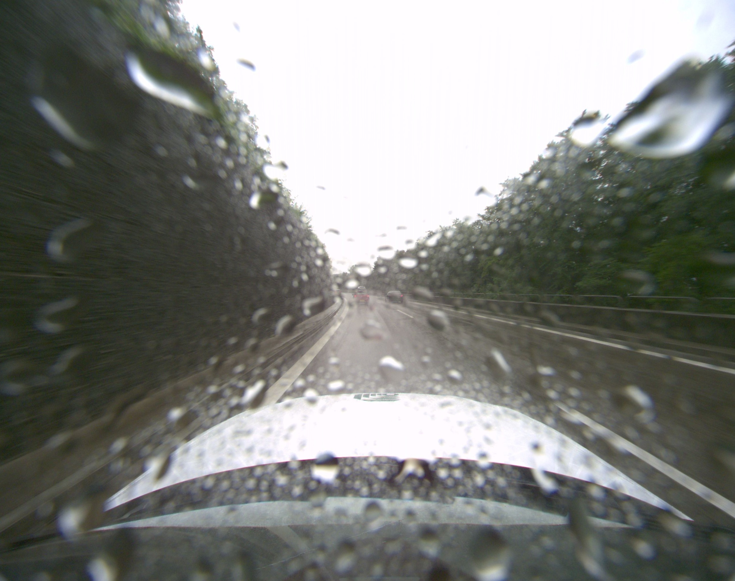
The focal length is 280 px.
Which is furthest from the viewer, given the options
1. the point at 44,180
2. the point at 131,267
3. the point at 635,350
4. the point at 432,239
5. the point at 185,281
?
the point at 432,239

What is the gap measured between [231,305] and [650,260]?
61.5 ft

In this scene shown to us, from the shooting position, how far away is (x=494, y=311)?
17404 mm

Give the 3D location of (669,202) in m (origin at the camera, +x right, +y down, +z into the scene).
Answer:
(16.48, -4.72, 15.27)

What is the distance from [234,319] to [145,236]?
8.25 feet

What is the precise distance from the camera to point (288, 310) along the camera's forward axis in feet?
34.4

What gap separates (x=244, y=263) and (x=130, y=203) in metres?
3.68

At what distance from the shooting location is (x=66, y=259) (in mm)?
3141

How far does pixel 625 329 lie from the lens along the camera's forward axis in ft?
28.6

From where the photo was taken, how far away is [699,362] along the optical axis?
544 cm

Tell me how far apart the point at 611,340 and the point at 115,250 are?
1150 centimetres

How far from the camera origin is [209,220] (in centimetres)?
659

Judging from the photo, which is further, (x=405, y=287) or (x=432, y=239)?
(x=405, y=287)

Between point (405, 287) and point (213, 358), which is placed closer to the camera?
point (213, 358)

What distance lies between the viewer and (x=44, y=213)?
3078 millimetres

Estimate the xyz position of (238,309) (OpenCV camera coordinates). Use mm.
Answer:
(-3300, 504, 6774)

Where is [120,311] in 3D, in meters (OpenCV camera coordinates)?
(-3.29, 0.30, 3.59)

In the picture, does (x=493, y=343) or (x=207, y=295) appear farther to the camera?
(x=493, y=343)

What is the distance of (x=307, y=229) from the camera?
68.5 feet

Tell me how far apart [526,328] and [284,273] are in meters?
9.97

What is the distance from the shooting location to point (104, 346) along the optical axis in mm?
3324

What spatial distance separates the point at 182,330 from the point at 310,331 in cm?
538

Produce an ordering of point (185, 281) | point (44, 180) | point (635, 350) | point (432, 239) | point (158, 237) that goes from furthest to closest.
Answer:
1. point (432, 239)
2. point (635, 350)
3. point (185, 281)
4. point (158, 237)
5. point (44, 180)
